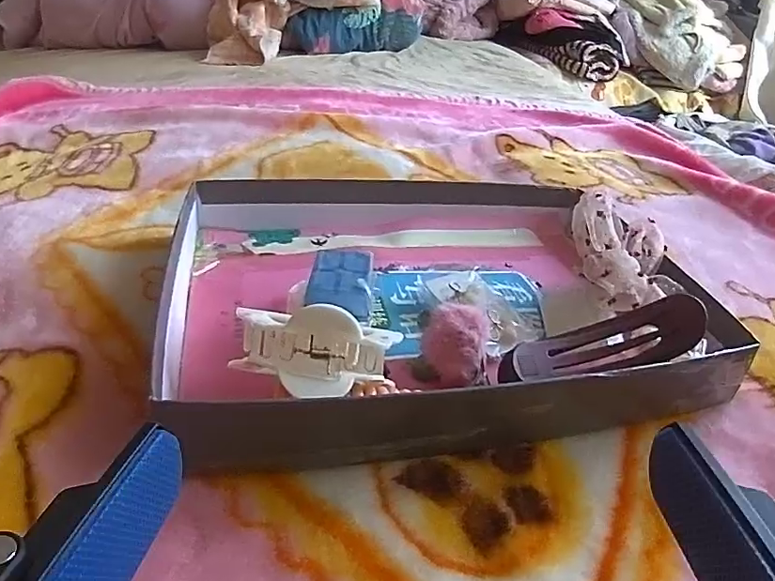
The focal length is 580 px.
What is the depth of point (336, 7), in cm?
116.7
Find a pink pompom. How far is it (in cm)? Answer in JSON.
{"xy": [457, 332], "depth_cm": 26.5}
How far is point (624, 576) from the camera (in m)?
0.196
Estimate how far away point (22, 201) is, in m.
0.408
